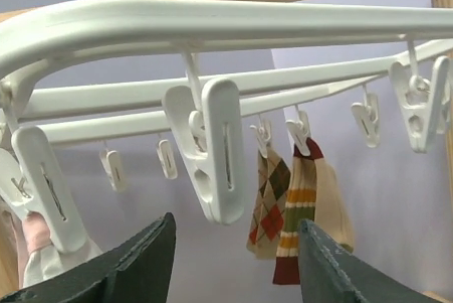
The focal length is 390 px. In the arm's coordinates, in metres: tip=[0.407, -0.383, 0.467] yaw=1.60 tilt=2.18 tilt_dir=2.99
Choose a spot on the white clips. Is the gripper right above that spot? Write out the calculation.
White clips: pixel (217, 153)
Where the gripper would land: (235, 227)
Error right in the image ≈ 0.002 m
Error up in the image ≈ -0.007 m (measured in the arm's xy plane; from this camera angle, the point appears above the landing spot)
Image right, in the arm's axes = (cos(yaw), sin(yaw)) = (cos(1.60), sin(1.60)) = (-0.029, 1.000)
Image up, in the arm's axes = (-sin(yaw), cos(yaw)) = (-1.000, -0.029)
Move = error right × image right + error up × image up = 0.002 × (-0.029, 1.000) + (-0.007) × (-1.000, -0.029) = (0.007, 0.002) m
Goal = tip + move = (0.407, -0.383) + (0.007, 0.002) = (0.414, -0.381) m
Length of the move = √(0.007² + 0.002²) = 0.007 m
Lined up (within 0.02 m)? 0.007 < 0.02, so yes
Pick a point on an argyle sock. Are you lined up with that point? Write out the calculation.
Argyle sock: pixel (270, 203)
Where the gripper would land: (235, 227)
Error right in the image ≈ 0.003 m
Error up in the image ≈ 0.389 m
Image right, in the arm's axes = (cos(yaw), sin(yaw)) = (cos(1.60), sin(1.60)) = (-0.029, 1.000)
Image up, in the arm's axes = (-sin(yaw), cos(yaw)) = (-1.000, -0.029)
Move = error right × image right + error up × image up = 0.003 × (-0.029, 1.000) + 0.389 × (-1.000, -0.029) = (-0.389, -0.008) m
Goal = tip + move = (0.407, -0.383) + (-0.389, -0.008) = (0.018, -0.391) m
Length of the move = √((-0.389)² + (-0.008)²) = 0.389 m
Lined up (within 0.02 m)? 0.389 ≥ 0.02, so no
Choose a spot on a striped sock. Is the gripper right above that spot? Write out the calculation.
Striped sock: pixel (297, 208)
Where the gripper would land: (235, 227)
Error right in the image ≈ 0.037 m
Error up in the image ≈ 0.326 m
Image right, in the arm's axes = (cos(yaw), sin(yaw)) = (cos(1.60), sin(1.60)) = (-0.029, 1.000)
Image up, in the arm's axes = (-sin(yaw), cos(yaw)) = (-1.000, -0.029)
Move = error right × image right + error up × image up = 0.037 × (-0.029, 1.000) + 0.326 × (-1.000, -0.029) = (-0.327, 0.028) m
Goal = tip + move = (0.407, -0.383) + (-0.327, 0.028) = (0.080, -0.355) m
Length of the move = √((-0.327)² + 0.028²) = 0.328 m
Lined up (within 0.02 m)? 0.328 ≥ 0.02, so no
